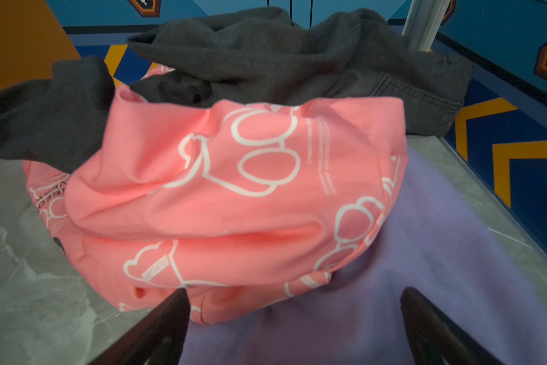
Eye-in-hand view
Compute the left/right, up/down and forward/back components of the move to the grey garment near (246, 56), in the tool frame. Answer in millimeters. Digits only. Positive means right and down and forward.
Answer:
(-32, -90, 108)
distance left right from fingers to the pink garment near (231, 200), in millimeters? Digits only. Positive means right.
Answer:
-24
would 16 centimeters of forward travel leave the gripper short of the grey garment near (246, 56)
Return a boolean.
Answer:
false
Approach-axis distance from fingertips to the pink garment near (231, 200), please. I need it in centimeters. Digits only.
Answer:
1.1
